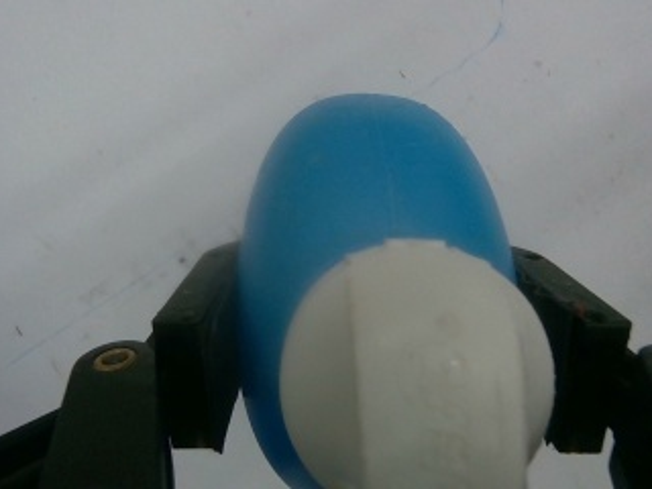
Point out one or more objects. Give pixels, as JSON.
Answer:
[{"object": "blue bottle", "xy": [357, 184]}]

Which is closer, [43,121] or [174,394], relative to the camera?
[174,394]

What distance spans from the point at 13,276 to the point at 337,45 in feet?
0.70

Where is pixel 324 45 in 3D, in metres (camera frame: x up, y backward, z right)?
(0.108, -0.240, -0.001)

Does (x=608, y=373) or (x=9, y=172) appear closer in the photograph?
(x=608, y=373)

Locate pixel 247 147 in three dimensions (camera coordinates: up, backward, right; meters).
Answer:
(0.052, -0.238, -0.042)

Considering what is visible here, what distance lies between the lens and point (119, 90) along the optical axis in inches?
9.28

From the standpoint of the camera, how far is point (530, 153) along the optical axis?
24.5cm

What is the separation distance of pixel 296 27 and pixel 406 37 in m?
0.06

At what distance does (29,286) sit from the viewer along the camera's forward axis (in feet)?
0.77

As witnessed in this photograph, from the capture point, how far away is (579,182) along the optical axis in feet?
0.81

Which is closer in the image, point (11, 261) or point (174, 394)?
point (174, 394)

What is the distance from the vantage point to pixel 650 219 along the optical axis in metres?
0.25

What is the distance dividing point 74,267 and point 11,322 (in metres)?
0.04

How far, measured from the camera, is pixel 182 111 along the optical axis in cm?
23.7

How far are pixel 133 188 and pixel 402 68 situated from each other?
0.16 m

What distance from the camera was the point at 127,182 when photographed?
236 millimetres

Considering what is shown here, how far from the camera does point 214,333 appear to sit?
73 mm
